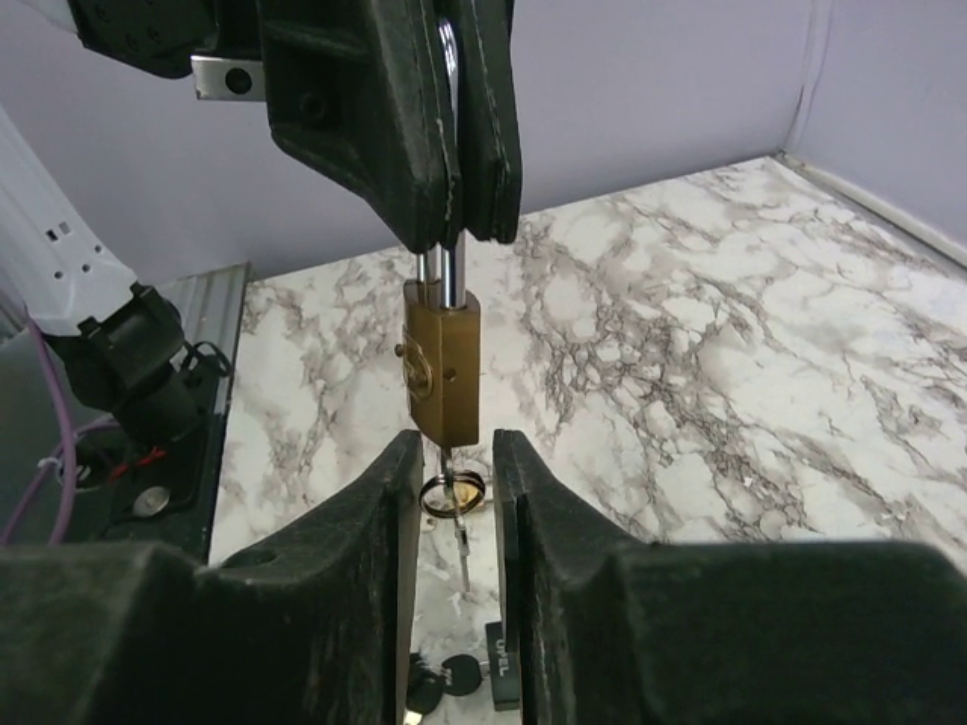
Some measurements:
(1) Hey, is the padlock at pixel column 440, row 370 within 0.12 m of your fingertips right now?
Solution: yes
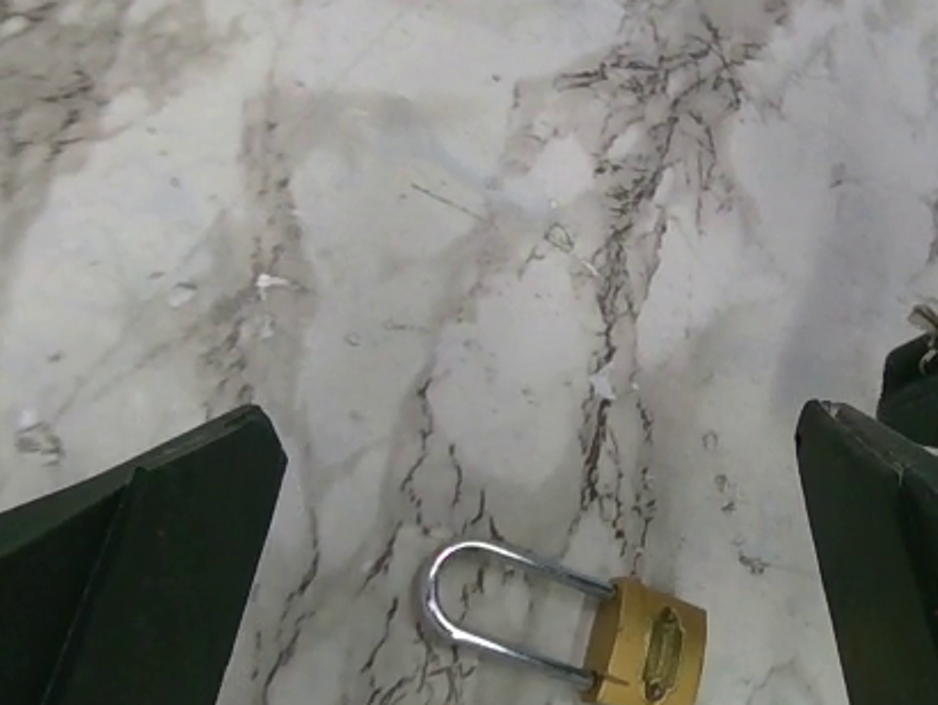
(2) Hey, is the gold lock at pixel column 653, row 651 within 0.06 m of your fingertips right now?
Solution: no
